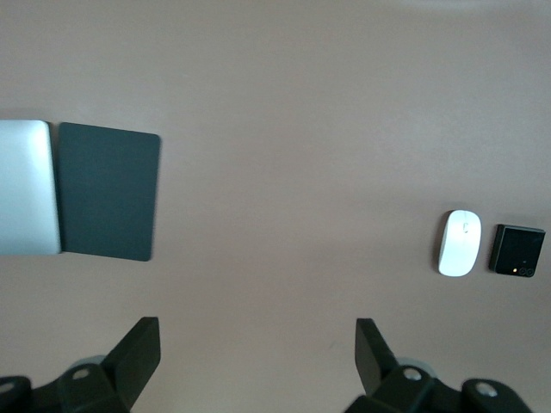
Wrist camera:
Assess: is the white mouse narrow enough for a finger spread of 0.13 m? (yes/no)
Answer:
yes
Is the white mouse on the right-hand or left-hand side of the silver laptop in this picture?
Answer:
right
